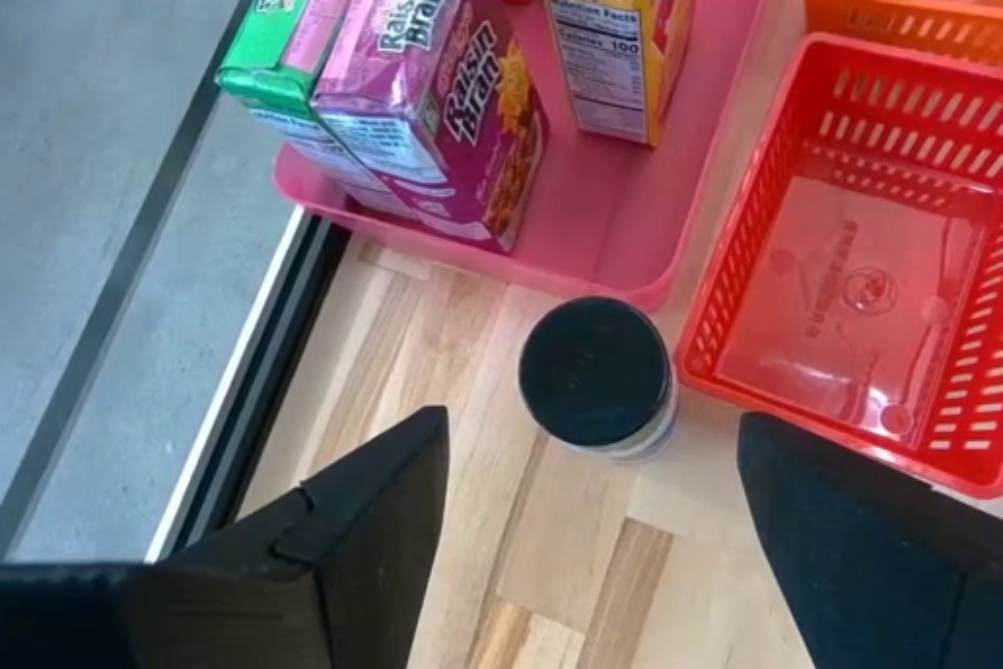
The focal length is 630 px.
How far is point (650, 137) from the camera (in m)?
0.304
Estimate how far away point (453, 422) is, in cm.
30.9
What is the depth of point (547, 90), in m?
0.341
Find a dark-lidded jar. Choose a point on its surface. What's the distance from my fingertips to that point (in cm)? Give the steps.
Where the fingertips would meet: pixel (597, 436), depth ≈ 11.0 cm
Dark-lidded jar: pixel (595, 380), depth ≈ 18.3 cm
Ahead = object depth − fingertip depth = 18.3 − 11.0 = 7.3 cm
Right of the fingertips ≈ 0.6 cm
Down from the fingertips ≈ -0.3 cm
Total distance = √(ahead² + right² + down²) = √(7.3² + 0.6² + (-0.3)²) = 7.3 cm
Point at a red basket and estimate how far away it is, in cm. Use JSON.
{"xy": [922, 261], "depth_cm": 27.3}
